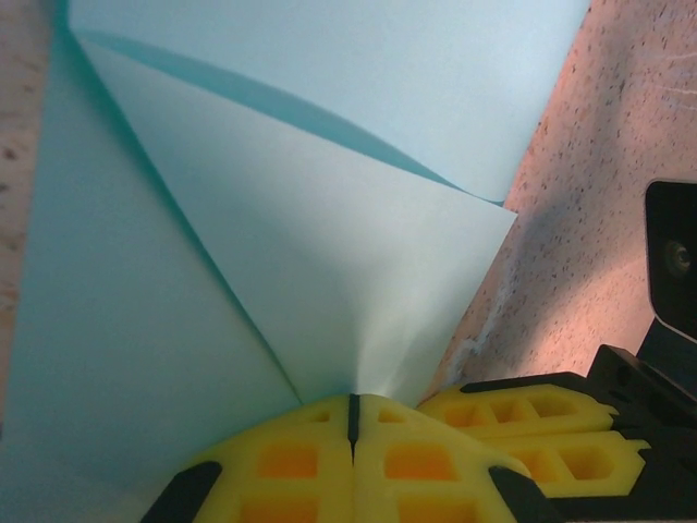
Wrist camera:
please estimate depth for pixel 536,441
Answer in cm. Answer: 9.8 cm or so.
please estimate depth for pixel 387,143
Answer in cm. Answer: 7.2 cm or so.
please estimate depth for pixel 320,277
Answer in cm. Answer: 7.2 cm or so.
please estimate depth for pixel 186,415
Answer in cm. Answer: 6.4 cm or so.
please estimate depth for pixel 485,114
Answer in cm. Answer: 8.9 cm or so.
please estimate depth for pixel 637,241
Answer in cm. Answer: 25.0 cm or so.
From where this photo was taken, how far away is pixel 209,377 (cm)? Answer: I'd estimate 6.5 cm.
